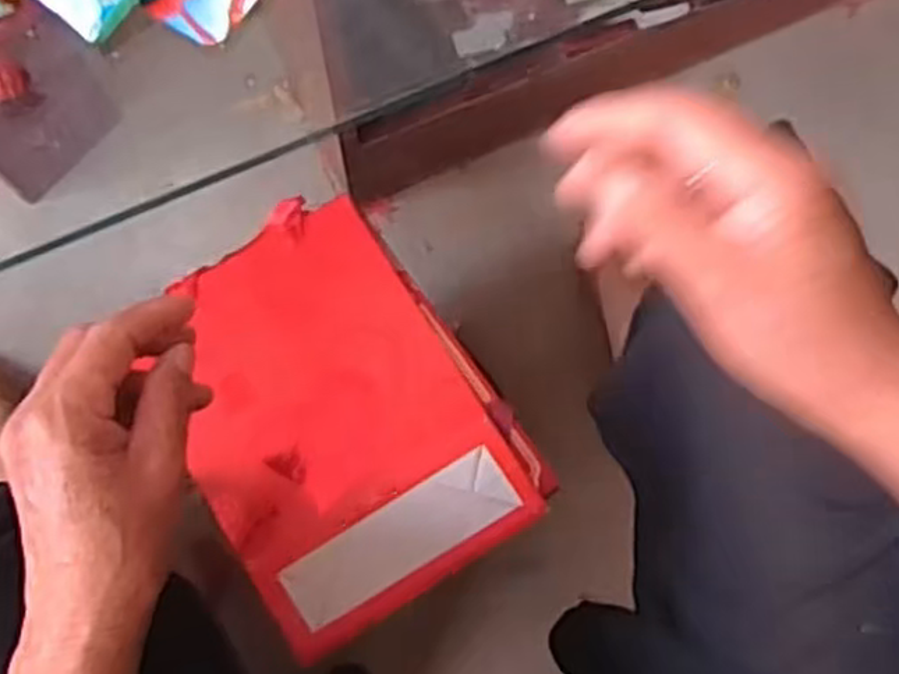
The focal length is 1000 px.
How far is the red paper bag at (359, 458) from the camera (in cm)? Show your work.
Edges: (225, 258), (436, 586)
Real span ≈ 26.2 cm
Apparent span = √((436 − 225)² + (586 − 258)²) = 390 px
Depth = focal length × real span ÷ apparent span = 1000 × 26.2 ÷ 390 = 67.2 cm
